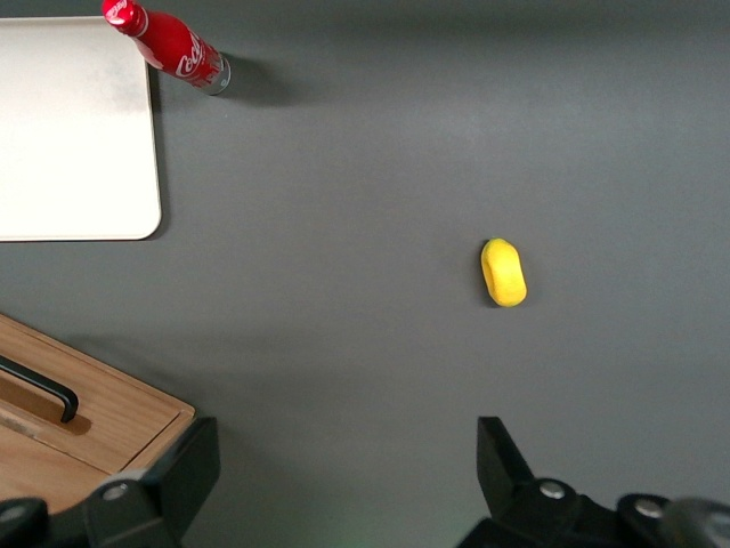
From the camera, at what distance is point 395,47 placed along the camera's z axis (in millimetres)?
524

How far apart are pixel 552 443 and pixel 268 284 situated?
0.44m

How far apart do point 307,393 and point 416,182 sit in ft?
1.04

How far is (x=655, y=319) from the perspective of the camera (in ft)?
1.88

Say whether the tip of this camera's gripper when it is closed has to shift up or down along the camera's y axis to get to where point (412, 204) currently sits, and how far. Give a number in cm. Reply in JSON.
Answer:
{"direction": "up", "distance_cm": 14.1}

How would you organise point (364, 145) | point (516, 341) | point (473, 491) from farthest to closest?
point (473, 491), point (516, 341), point (364, 145)

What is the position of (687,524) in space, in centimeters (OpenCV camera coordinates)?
(5.9, 4.7, 8.1)

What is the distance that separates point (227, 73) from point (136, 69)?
116 millimetres

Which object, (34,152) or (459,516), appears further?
(459,516)

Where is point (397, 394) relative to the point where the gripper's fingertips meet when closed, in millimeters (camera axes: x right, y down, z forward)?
(47, 109, 442)

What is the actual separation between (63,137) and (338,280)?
39.3 cm

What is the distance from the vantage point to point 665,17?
51.3cm

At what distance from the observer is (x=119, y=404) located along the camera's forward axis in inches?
21.03

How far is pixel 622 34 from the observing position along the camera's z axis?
0.52 meters

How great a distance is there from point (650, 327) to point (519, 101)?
0.34 metres

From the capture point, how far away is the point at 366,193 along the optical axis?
1.816 feet

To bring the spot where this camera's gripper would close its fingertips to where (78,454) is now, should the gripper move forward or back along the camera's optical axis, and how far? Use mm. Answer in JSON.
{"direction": "forward", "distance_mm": 289}

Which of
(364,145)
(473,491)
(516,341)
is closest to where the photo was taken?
(364,145)

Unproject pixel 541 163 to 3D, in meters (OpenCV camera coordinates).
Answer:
(0.212, -0.137, 0.543)

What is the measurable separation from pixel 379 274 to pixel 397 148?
15.9 centimetres

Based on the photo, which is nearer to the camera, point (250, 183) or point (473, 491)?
point (250, 183)

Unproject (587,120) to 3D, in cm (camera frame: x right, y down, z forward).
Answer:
(26.6, -18.8, 53.3)

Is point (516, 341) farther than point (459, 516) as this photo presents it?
No

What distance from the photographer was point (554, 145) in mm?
539

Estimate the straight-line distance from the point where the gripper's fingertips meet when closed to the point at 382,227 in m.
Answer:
0.42

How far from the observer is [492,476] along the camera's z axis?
0.11m

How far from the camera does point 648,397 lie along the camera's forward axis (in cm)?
59.0
